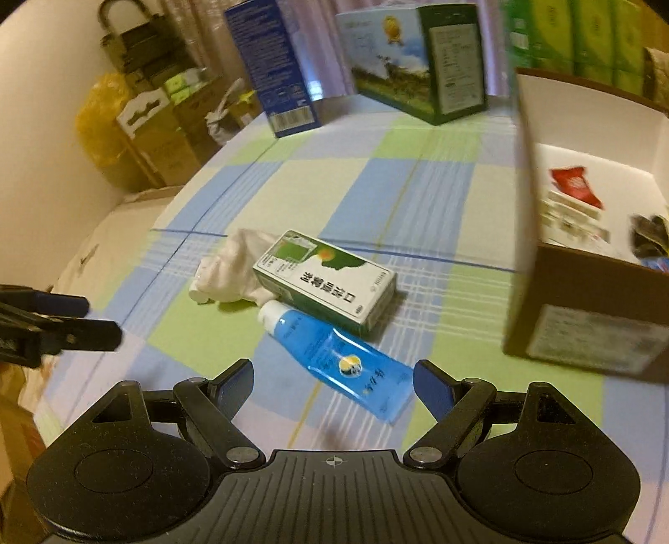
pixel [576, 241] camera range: 23.0 centimetres
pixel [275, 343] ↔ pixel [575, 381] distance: 25.1 centimetres
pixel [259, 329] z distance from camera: 28.5 centimetres
